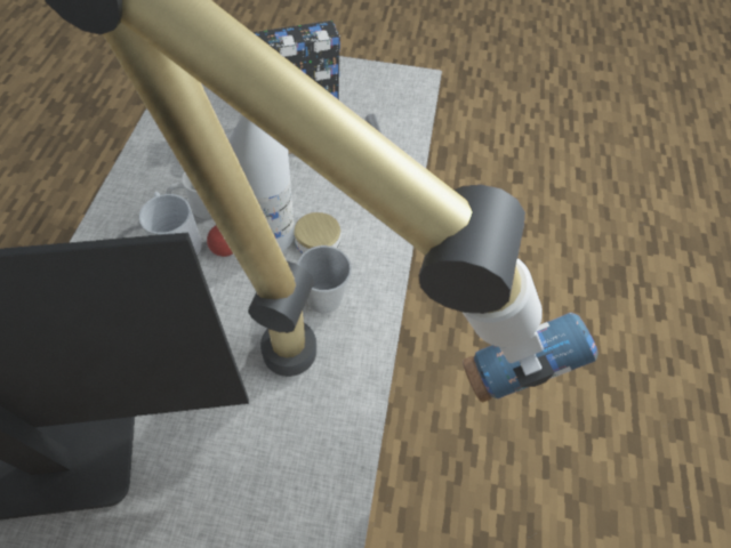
Ranking the cup at column 327, row 276 and point column 350, row 81 by distance from the camera, which comes out farther?
Point column 350, row 81.
Can you tell how far the can at column 316, row 231 is from the camera, in centimetres?
Roughly 97.9 centimetres.
distance from camera to the monitor at column 37, row 361, in centimetres?
Roughly 52.4 centimetres.
camera to the jar at column 559, row 347 distance pls
[centimetres]
Roughly 63.7 centimetres.
is point column 111, row 440 closer than 50 centimetres to the camera
No.
Taking point column 49, row 418 as the reference, how far behind it is point column 406, row 51 in depth, in centimetres?
Roughly 179.2 centimetres.
